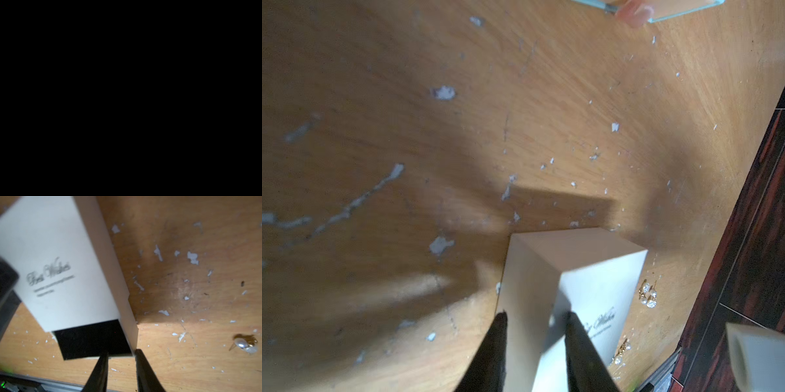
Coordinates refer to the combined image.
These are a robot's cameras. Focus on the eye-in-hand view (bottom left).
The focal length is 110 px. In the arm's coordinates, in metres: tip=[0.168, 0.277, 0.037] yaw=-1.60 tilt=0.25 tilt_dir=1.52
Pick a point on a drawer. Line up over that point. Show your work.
Drawer: at (92, 340)
Spot straight below the gripper: (123, 357)
Gap right in the image ≈ -0.027 m
Gap up in the image ≈ 0.011 m
Image right, in the arm's axes = (cos(yaw), sin(yaw)) = (cos(-1.60), sin(-1.60)) = (-0.029, -1.000)
Image up, in the arm's axes = (-sin(yaw), cos(yaw)) = (1.000, -0.029)
Move = gap right × image right + gap up × image up = -0.027 × (-0.029, -1.000) + 0.011 × (1.000, -0.029) = (0.012, 0.027) m
Target = tip + move = (0.168, 0.277) + (0.012, 0.027) = (0.180, 0.304) m
Length of the move = √(0.012² + 0.027²) = 0.030 m
Lined up before the move (within 0.02 m)? 0.030 ≥ 0.02, so no
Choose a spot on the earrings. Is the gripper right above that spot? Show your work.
Earrings: at (245, 344)
Spot straight below the gripper: (123, 357)
Gap right in the image ≈ 0.099 m
Gap up in the image ≈ 0.010 m
Image right, in the arm's axes = (cos(yaw), sin(yaw)) = (cos(-1.60), sin(-1.60)) = (-0.029, -1.000)
Image up, in the arm's axes = (-sin(yaw), cos(yaw)) = (1.000, -0.029)
Move = gap right × image right + gap up × image up = 0.099 × (-0.029, -1.000) + 0.010 × (1.000, -0.029) = (0.007, -0.099) m
Target = tip + move = (0.168, 0.277) + (0.007, -0.099) = (0.175, 0.178) m
Length of the move = √(0.007² + (-0.099)²) = 0.099 m
Lined up (within 0.02 m)? 0.099 ≥ 0.02, so no
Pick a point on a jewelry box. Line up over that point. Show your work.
Jewelry box: at (55, 263)
Spot straight below the gripper: (123, 357)
Gap right in the image ≈ -0.043 m
Gap up in the image ≈ 0.073 m
Image right, in the arm's axes = (cos(yaw), sin(yaw)) = (cos(-1.60), sin(-1.60)) = (-0.029, -1.000)
Image up, in the arm's axes = (-sin(yaw), cos(yaw)) = (1.000, -0.029)
Move = gap right × image right + gap up × image up = -0.043 × (-0.029, -1.000) + 0.073 × (1.000, -0.029) = (0.074, 0.041) m
Target = tip + move = (0.168, 0.277) + (0.074, 0.041) = (0.242, 0.318) m
Length of the move = √(0.074² + 0.041²) = 0.085 m
Lined up before the move (within 0.02 m)? 0.085 ≥ 0.02, so no
